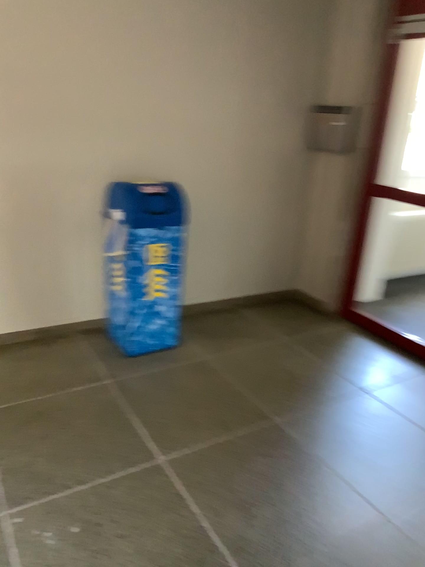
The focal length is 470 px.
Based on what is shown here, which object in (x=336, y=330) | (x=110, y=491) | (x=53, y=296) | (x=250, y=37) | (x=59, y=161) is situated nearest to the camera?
(x=110, y=491)

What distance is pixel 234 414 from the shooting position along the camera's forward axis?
2.55 meters

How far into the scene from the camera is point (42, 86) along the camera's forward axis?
2.71 meters

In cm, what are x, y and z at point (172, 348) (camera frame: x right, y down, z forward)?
(-26, 47, 316)

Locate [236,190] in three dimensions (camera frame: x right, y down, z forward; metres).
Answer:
(0.19, -0.65, 3.56)

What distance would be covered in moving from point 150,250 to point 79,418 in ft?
3.35

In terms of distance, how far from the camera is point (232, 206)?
357cm

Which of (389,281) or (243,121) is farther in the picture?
(389,281)

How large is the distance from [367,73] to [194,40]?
1.24 meters

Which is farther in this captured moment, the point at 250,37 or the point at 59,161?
the point at 250,37

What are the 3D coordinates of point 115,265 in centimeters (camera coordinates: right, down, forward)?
(-59, -7, 290)

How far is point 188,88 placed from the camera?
10.3 ft

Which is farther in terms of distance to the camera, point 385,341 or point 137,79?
point 385,341

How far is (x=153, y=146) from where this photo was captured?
3.12 m

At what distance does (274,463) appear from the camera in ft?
7.23

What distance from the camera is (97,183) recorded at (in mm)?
3014

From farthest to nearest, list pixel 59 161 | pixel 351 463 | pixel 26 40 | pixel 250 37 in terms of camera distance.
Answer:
pixel 250 37 > pixel 59 161 > pixel 26 40 > pixel 351 463

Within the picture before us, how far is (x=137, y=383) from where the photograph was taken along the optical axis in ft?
9.09

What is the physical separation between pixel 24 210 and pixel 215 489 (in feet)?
6.49

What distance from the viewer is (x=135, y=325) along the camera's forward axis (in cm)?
298

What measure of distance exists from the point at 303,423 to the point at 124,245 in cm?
146

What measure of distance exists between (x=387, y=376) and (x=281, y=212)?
1.49 meters

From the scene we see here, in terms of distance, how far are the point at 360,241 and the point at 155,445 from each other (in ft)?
7.91
